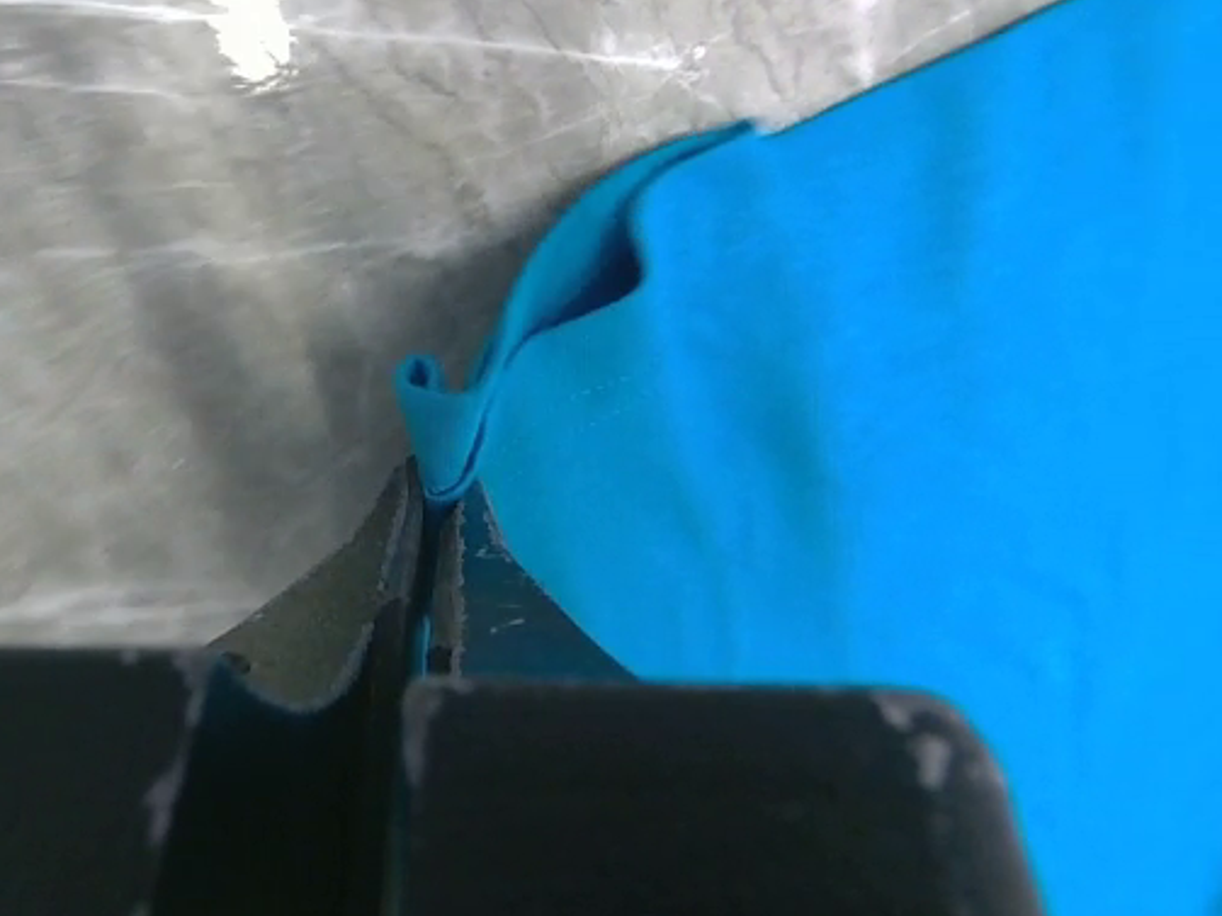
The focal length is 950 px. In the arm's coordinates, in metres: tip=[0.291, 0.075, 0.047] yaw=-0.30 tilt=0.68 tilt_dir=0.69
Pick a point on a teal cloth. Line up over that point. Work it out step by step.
Teal cloth: at (875, 392)
Where the gripper would land: (372, 417)
Gap right in the picture ≈ 0.116 m
Gap up in the picture ≈ -0.007 m (measured parallel to the ground, though from here the point appears above the landing spot)
Picture right, in the arm's axes = (cos(yaw), sin(yaw)) = (cos(-0.30), sin(-0.30)) = (0.955, -0.296)
Picture up, in the arm's axes = (-sin(yaw), cos(yaw)) = (0.296, 0.955)
Move = gap right × picture right + gap up × picture up = 0.116 × (0.955, -0.296) + (-0.007) × (0.296, 0.955) = (0.109, -0.041) m
Target = tip + move = (0.291, 0.075) + (0.109, -0.041) = (0.400, 0.034) m
Distance to move = √(0.109² + (-0.041)²) = 0.116 m
Already lined up (within 0.02 m)? 0.116 ≥ 0.02, so no
